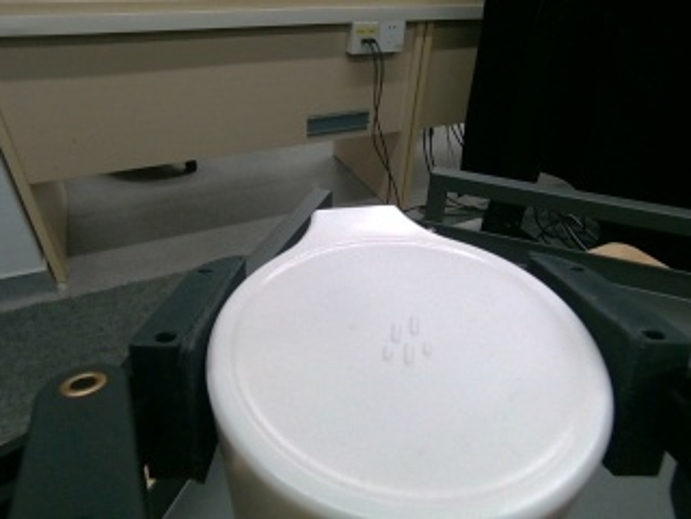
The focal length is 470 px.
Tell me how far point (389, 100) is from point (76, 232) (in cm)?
122.6

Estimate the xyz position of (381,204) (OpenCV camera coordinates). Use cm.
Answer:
(15.2, -23.5, 200.9)

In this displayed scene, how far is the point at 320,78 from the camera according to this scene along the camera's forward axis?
1.50 metres

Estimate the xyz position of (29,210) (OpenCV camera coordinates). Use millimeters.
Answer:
(-881, -135, 1282)

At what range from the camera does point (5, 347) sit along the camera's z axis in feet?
4.03

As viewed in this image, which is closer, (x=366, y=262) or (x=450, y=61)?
(x=366, y=262)

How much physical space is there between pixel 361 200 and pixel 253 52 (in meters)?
0.82

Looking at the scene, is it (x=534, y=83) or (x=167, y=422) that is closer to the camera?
(x=167, y=422)

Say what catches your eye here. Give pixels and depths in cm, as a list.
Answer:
- lid (409, 375): 6.7 cm

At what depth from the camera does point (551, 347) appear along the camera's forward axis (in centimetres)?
7.2

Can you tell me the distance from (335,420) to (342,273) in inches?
1.15

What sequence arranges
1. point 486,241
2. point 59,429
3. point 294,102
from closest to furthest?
point 59,429 → point 486,241 → point 294,102

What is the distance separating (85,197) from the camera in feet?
6.28

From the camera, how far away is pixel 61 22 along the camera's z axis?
1070mm

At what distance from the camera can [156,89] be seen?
1.28 m

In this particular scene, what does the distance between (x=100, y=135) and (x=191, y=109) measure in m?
0.26

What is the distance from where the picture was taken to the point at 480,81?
1413mm

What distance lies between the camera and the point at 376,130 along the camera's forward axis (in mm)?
1677
